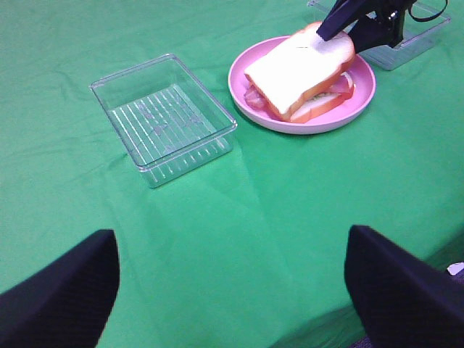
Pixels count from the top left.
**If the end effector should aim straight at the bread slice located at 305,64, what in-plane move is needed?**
right 107mm / up 18mm

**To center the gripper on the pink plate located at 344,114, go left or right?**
right

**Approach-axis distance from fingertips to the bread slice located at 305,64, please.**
395mm

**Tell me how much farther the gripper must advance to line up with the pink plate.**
388mm

